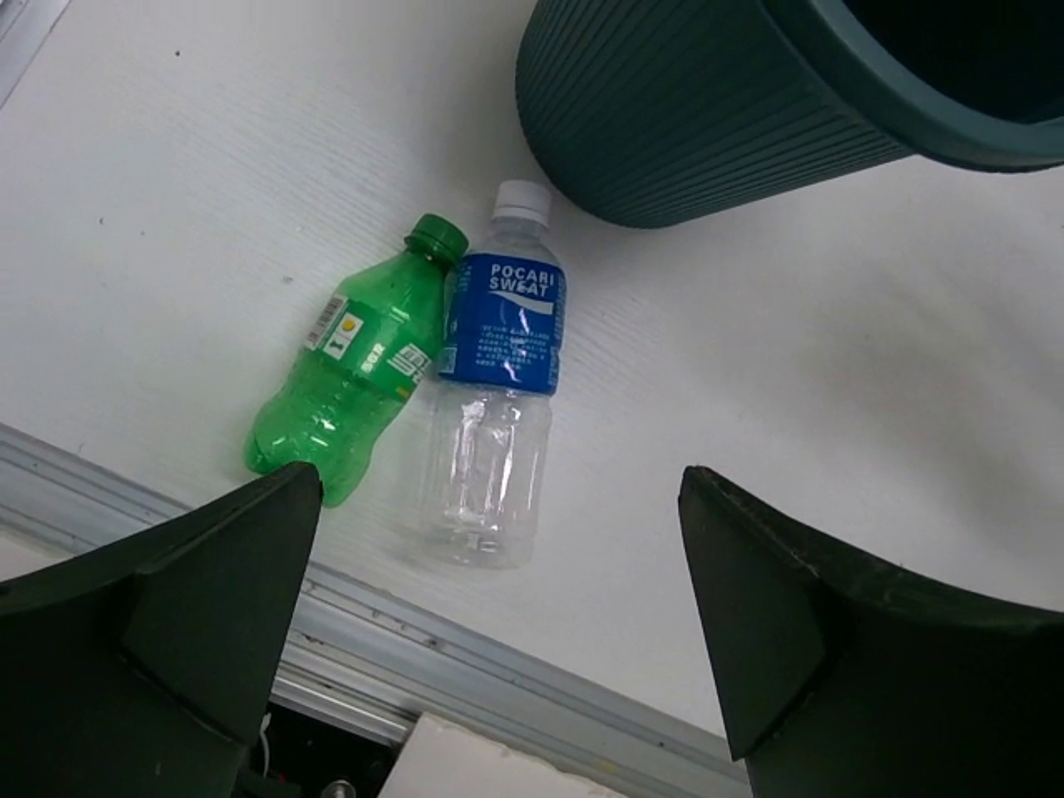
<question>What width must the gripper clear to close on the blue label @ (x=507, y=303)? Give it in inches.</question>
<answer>2.4 inches</answer>
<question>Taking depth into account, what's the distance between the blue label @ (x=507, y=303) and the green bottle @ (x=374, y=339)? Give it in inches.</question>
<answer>2.8 inches</answer>
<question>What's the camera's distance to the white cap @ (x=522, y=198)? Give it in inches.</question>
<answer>14.0 inches</answer>
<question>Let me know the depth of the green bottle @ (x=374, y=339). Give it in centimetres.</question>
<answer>31.6 centimetres</answer>
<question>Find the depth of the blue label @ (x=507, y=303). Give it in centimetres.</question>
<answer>33.6 centimetres</answer>
